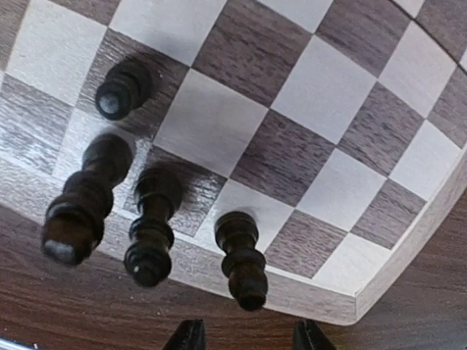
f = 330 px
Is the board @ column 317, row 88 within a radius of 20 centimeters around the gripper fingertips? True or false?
true
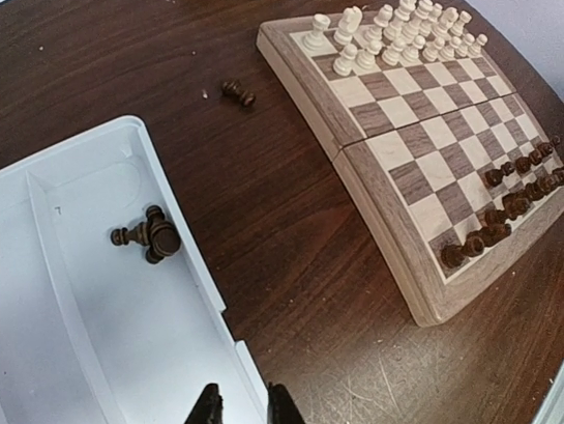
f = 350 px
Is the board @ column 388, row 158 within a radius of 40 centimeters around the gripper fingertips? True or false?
true
